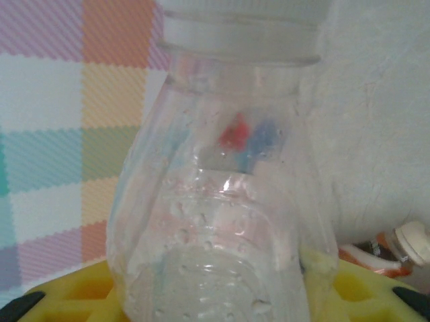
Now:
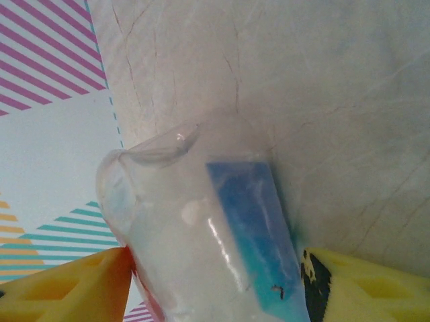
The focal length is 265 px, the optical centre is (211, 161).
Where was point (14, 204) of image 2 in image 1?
[144, 109]
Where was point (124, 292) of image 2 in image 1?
on the gripper
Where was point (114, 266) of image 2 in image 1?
on the gripper
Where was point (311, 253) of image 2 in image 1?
on the gripper
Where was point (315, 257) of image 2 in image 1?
on the gripper
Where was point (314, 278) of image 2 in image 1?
on the gripper
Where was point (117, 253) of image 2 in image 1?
on the gripper
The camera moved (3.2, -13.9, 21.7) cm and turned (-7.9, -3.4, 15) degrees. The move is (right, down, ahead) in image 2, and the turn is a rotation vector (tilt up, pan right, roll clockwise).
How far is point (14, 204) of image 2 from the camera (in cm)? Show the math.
Match in image 1: (144, 109)
Lens distortion: small
Corrected for the turn = (144, 109) rotated by (7.9, 3.4, -15) degrees = (142, 89)
Disparity in x = 142 - 14 = 128 px
Pixels from centre = 142 - 211 = -69 px
Depth = (focal length * move right - pixels from centre * move ahead) / disparity = (265 * 3.2 - (-69) * 21.7) / 128 = (848 - (-1497.3)) / 128 = 2345.3 / 128 = 18.3 cm
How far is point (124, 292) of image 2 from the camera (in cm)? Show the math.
Match in image 1: it moves with the camera, so can't triangulate
Estimated depth: about 8.7 cm
